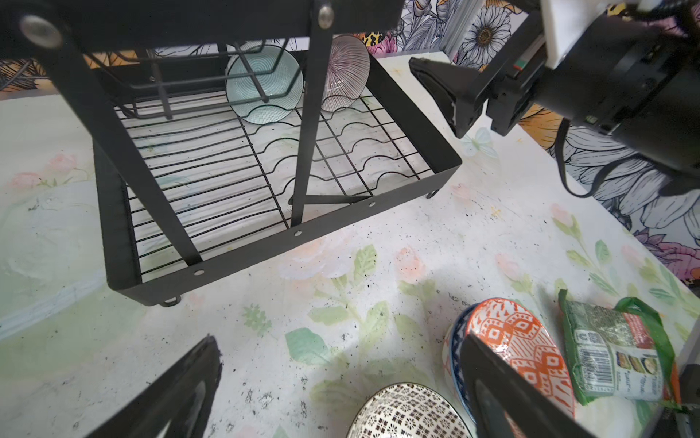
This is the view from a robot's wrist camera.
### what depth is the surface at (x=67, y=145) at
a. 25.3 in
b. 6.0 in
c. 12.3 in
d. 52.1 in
c. 12.3 in

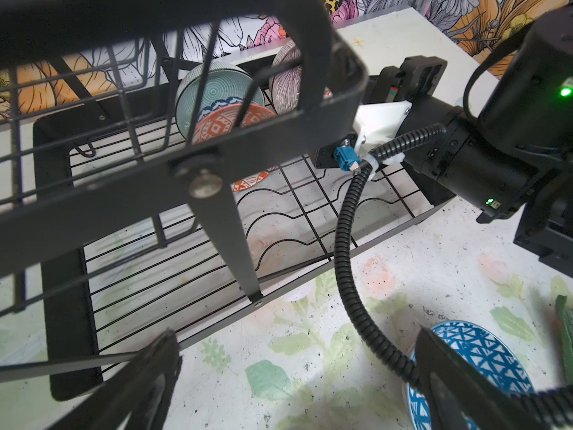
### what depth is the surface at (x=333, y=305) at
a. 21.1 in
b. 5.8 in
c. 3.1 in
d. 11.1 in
d. 11.1 in

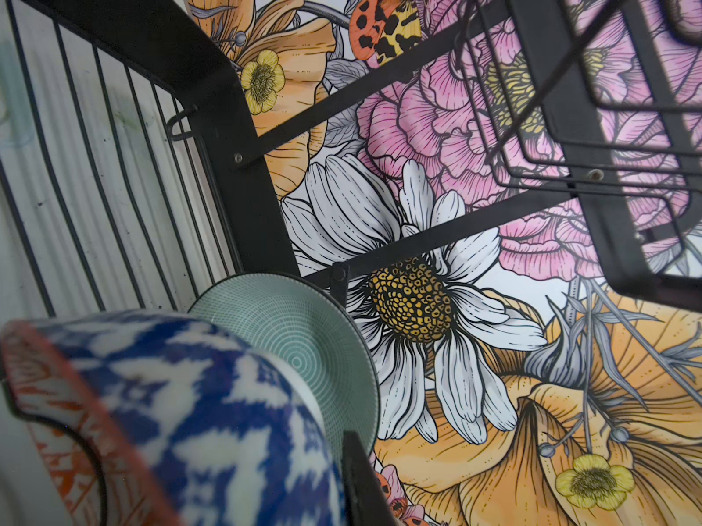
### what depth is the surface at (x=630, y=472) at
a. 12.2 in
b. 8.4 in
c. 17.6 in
a. 12.2 in

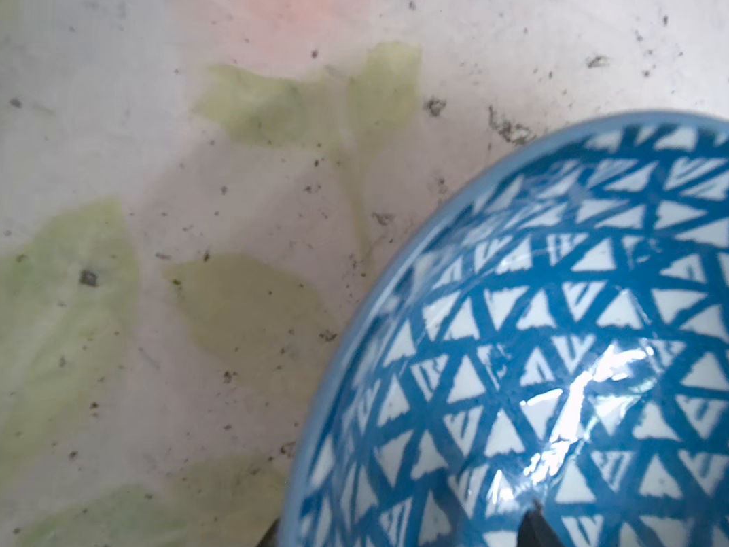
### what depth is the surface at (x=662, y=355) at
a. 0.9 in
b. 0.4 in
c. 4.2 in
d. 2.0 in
c. 4.2 in

